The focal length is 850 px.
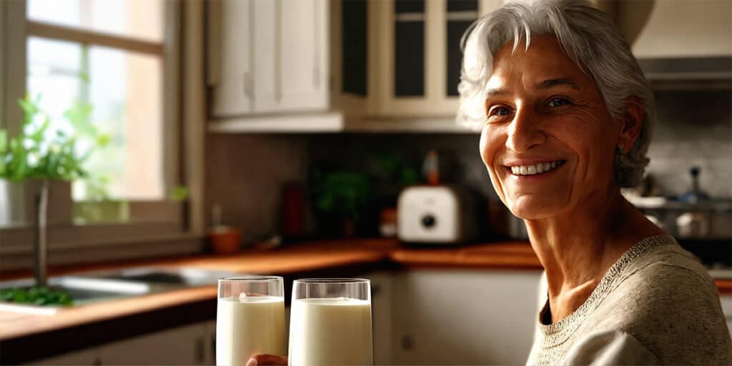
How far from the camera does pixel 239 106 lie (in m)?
3.57

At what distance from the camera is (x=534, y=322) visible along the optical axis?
10.3ft

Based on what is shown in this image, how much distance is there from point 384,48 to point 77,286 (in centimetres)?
173

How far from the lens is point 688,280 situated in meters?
1.01

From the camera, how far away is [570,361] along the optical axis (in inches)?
35.4

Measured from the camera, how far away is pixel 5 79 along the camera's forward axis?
2801mm

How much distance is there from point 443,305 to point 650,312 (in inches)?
91.6

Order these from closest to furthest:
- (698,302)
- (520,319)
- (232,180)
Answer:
(698,302) → (520,319) → (232,180)

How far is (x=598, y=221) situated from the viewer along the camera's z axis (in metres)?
1.26

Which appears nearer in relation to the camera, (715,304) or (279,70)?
(715,304)

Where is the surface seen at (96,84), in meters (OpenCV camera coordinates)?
(-1.00, -0.37, 3.17)

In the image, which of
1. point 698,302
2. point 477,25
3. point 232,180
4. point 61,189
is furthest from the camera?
point 232,180

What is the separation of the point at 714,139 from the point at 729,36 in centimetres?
76

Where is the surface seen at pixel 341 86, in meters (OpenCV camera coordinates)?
(-0.10, -0.40, 3.48)

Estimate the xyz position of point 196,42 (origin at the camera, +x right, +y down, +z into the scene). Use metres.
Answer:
(-0.71, -0.59, 3.56)

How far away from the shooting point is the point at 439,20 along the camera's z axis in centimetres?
364

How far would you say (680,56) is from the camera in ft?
9.70

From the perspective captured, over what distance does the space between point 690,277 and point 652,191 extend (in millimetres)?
2687

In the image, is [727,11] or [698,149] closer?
[727,11]

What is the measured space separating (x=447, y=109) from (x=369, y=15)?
546mm

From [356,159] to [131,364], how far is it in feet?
8.06

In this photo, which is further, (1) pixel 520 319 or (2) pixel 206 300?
(1) pixel 520 319

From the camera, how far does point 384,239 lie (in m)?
4.06
